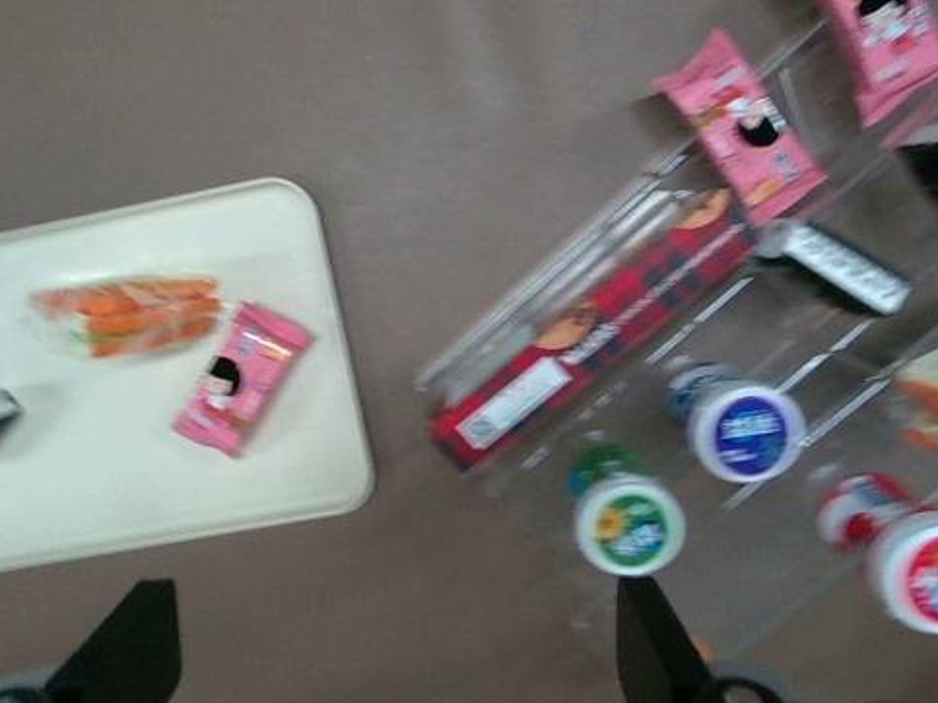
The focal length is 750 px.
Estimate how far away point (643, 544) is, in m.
0.415
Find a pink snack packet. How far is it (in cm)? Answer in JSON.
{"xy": [717, 92], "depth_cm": 48.1}
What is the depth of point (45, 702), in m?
0.103
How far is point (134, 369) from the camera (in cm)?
59.2
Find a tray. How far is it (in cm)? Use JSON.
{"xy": [90, 476], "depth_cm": 60.5}
